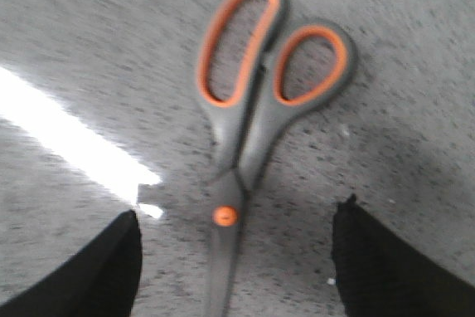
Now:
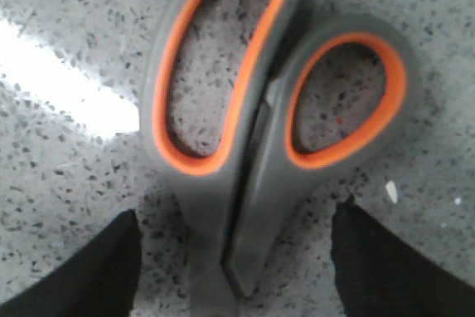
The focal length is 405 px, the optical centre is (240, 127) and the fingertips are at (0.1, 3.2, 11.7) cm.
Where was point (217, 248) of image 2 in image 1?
[231, 156]
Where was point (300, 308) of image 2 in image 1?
[285, 208]
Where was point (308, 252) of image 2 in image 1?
[290, 169]
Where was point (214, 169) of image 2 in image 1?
[231, 104]
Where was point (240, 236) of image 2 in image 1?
[245, 149]
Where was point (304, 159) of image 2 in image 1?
[286, 100]
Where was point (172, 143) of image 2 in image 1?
[207, 91]
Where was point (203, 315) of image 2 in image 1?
[220, 204]
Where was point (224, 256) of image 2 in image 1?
[235, 163]
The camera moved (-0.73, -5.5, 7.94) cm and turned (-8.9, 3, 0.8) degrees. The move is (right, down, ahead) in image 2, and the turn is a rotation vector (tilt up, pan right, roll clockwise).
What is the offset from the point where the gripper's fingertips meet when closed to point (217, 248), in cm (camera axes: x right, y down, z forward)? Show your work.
Same point in image 1: (231, 156)
Lens distortion: small
Corrected for the turn = (231, 156) rotated by (8.9, -3, -0.8) degrees = (210, 93)
Disparity in y = 93 - 248 = -155 px
Pixels from centre = 93 - 127 = -34 px
Depth = (focal length * move down - pixels from centre * move ahead) / disparity = (405 * (-5.5) - (-34) * 7.94) / (-155) = (-2227.5 - (-269.96)) / (-155) = -1957.54 / (-155) = 12.6 cm
Right of the camera = (x - centre x) * depth / focal length = (217 - 240) * 12.6 / 405 = -0.7 cm
Down from the camera = (y - centre y) * depth / focal length = (248 - 127) * 12.6 / 405 = 3.8 cm
From the fingertips = (right, down, depth) - fingertips = (-0.7, 3.8, 12.6) - (0.1, 3.2, 11.7) = (-0.8, 0.6, 0.9) cm
Would the fingertips close on that exact spot? maybe
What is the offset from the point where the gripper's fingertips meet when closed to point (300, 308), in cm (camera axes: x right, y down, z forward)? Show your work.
Same point in image 1: (285, 208)
Lens distortion: small
Corrected for the turn = (285, 208) rotated by (8.9, -3, -0.8) degrees = (264, 143)
Disparity in y = 143 - 308 = -165 px
Pixels from centre = 143 - 127 = 16 px
Depth = (focal length * move down - pixels from centre * move ahead) / disparity = (405 * (-5.5) - 16 * 7.94) / (-165) = (-2227.5 - 127.04) / (-165) = -2354.54 / (-165) = 14.3 cm
Right of the camera = (x - centre x) * depth / focal length = (300 - 240) * 14.3 / 405 = 2.1 cm
Down from the camera = (y - centre y) * depth / focal length = (308 - 127) * 14.3 / 405 = 6.4 cm
From the fingertips = (right, down, depth) - fingertips = (2.1, 6.4, 14.3) - (0.1, 3.2, 11.7) = (2.0, 3.2, 2.6) cm
Would the fingertips close on that exact spot? no
